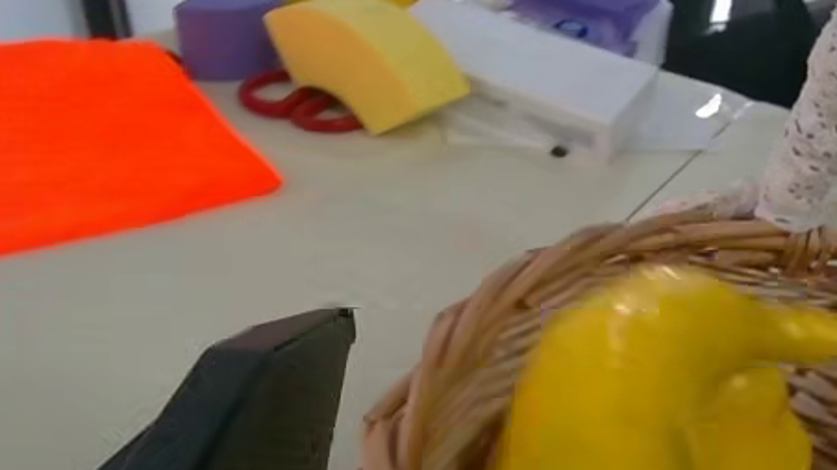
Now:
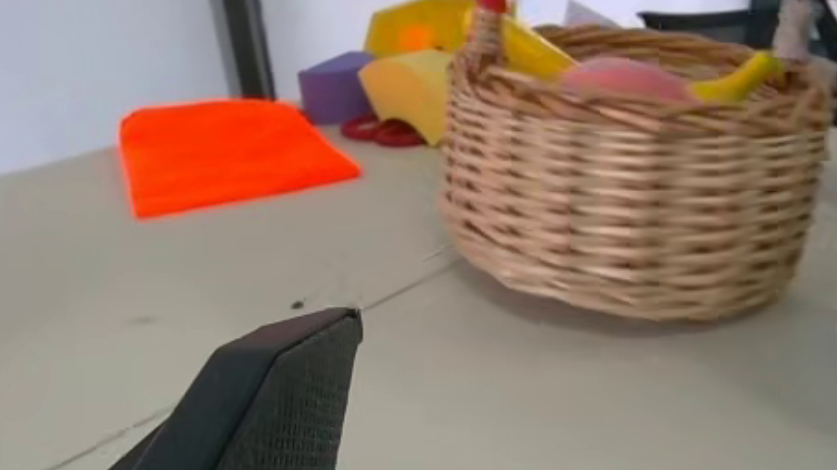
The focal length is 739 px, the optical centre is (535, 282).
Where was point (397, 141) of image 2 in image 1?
[324, 125]
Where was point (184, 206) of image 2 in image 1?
[13, 246]
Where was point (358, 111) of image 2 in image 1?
[259, 65]
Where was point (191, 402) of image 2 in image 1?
on the gripper
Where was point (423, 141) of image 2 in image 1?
[360, 126]
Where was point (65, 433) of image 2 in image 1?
out of view
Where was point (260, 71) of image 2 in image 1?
out of view
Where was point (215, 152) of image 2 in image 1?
[55, 135]
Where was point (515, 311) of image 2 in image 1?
out of view
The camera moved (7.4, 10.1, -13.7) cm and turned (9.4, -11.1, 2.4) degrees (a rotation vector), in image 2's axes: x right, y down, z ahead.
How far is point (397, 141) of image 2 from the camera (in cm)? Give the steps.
Match in image 1: (324, 125)
Lens distortion: small
With the camera's turn undone = (324, 125) rotated by (-9.4, 11.1, -2.4) degrees = (472, 258)
Shift in y = 258 - 141 = 117 px
Pixels from centre = 258 - 282 = -24 px
Depth = (focal length · move down - pixels from centre · move ahead) / shift = (739 · 10.1 - (-24) · (-13.7)) / 117 = (7463.9 - 328.8) / 117 = 7135.1 / 117 = 61.0 cm
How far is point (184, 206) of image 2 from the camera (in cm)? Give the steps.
Match in image 1: (13, 246)
Lens distortion: small
With the camera's turn undone = (13, 246) rotated by (-9.4, 11.1, -2.4) degrees = (203, 382)
Shift in y = 382 - 206 = 176 px
Pixels from centre = 382 - 282 = 100 px
Depth = (focal length · move down - pixels from centre · move ahead) / shift = (739 · 10.1 - 100 · (-13.7)) / 176 = (7463.9 - (-1370)) / 176 = 8833.9 / 176 = 50.2 cm
